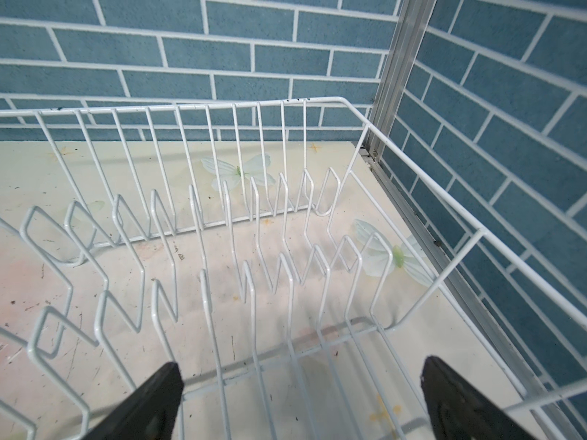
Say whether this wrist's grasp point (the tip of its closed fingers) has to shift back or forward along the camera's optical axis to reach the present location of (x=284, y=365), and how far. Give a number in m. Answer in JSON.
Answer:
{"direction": "forward", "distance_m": 0.104}

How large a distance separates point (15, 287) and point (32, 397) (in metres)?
0.104

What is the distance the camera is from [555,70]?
229 mm

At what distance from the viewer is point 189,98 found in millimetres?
411

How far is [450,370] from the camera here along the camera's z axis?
0.080 m

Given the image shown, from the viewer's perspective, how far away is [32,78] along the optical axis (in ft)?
1.174

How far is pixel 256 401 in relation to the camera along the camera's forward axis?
0.583 feet

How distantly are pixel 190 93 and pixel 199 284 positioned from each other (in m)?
0.307

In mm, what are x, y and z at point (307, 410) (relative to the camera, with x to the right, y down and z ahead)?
(11, 129, 174)

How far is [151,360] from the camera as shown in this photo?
191 mm

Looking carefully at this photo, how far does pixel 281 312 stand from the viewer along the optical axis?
22.7cm

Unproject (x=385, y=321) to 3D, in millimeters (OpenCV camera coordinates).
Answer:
(88, 91, 232)

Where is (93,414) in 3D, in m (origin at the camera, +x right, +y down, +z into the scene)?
(-0.137, 0.124, 0.166)

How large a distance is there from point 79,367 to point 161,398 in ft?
0.541

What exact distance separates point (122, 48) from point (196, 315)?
0.362 meters

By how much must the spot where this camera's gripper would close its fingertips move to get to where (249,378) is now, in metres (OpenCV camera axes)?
(-0.034, 0.061, 0.095)

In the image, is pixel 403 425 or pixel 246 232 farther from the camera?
pixel 246 232

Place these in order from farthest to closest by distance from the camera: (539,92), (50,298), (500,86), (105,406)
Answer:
(500,86), (539,92), (50,298), (105,406)

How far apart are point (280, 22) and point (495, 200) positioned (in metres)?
0.364

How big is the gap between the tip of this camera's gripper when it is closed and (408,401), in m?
0.149

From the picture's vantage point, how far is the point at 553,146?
0.232 metres

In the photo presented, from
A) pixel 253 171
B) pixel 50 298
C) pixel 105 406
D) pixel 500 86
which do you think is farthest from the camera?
pixel 253 171

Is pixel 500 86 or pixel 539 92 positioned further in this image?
pixel 500 86

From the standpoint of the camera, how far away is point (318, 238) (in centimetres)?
29.7

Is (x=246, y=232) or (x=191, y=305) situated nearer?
(x=191, y=305)

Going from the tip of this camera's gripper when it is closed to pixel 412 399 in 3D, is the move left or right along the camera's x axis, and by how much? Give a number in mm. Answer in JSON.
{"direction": "right", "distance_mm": 92}

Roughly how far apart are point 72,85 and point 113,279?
308 millimetres
